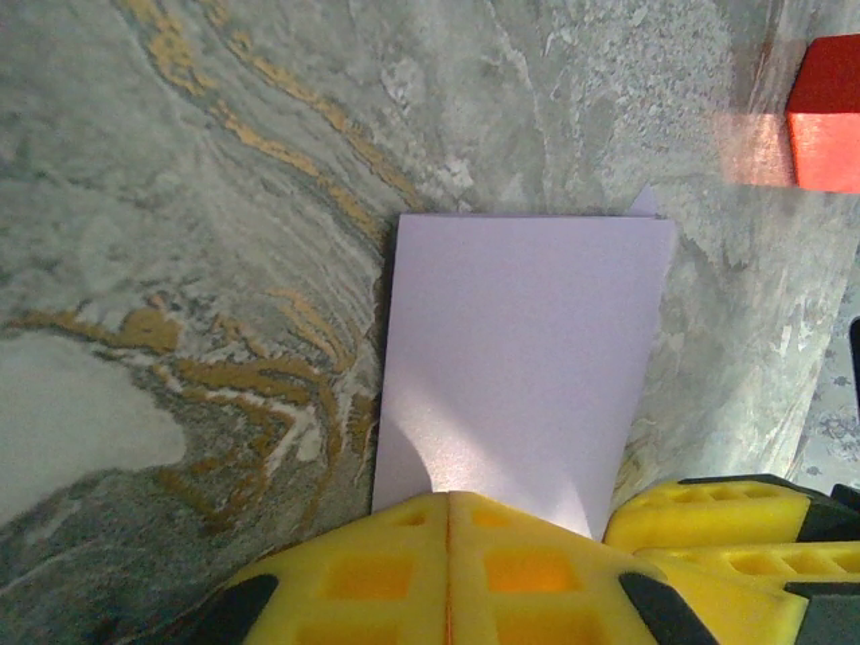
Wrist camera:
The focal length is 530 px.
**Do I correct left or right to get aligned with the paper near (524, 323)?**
Right

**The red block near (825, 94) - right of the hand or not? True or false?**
True

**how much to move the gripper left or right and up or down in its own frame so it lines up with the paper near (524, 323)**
Right by 1.5 cm; up by 2.9 cm

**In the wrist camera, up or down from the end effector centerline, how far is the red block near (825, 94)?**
Up by 6.5 cm

